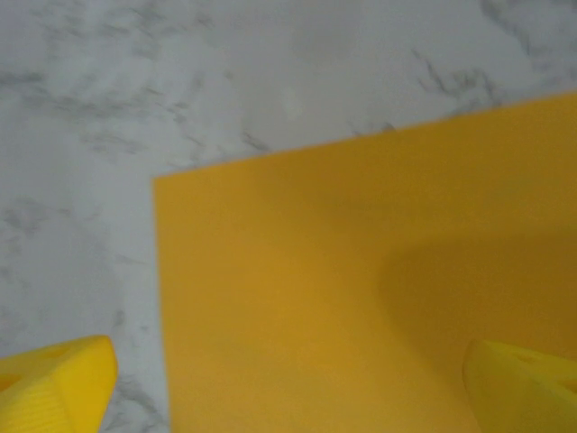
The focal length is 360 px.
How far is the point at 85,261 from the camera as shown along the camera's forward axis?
0.250 meters

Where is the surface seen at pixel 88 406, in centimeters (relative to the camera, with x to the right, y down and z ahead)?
(-4.7, 4.4, 8.3)

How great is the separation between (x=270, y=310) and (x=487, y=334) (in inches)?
3.40

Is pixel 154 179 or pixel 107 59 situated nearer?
pixel 154 179

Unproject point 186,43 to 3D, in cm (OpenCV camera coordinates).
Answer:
(-5.3, -9.2, 18.4)

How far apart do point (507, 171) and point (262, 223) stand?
0.316 ft

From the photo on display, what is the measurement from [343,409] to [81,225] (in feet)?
0.702

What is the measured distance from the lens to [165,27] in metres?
0.193

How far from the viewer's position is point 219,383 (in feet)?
0.593

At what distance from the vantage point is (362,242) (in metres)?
0.135

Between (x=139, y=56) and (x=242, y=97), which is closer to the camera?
(x=242, y=97)

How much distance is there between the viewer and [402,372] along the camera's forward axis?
0.422ft

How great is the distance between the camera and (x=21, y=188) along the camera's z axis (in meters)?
0.306

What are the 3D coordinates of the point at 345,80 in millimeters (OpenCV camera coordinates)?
(22, -53, 136)

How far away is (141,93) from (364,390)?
7.68 inches

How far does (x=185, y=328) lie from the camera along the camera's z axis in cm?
19.4

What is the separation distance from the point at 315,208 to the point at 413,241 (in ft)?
0.135

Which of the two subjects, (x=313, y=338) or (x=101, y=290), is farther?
(x=101, y=290)

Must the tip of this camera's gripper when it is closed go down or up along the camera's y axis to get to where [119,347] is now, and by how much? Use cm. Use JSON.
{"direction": "down", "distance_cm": 4.8}

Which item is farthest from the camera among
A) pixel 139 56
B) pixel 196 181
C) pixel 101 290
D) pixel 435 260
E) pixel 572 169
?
pixel 101 290

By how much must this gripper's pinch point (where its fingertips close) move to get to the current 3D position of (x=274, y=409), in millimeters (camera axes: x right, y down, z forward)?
(-7, 51, 69)

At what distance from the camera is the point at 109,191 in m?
0.229

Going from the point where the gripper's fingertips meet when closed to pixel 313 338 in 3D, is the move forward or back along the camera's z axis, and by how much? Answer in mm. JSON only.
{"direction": "forward", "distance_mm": 56}

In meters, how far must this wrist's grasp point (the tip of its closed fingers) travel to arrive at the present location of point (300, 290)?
0.059

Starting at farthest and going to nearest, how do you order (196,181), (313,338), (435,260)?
1. (196,181)
2. (313,338)
3. (435,260)

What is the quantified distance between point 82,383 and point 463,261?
11.3cm

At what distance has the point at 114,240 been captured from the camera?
0.748 ft
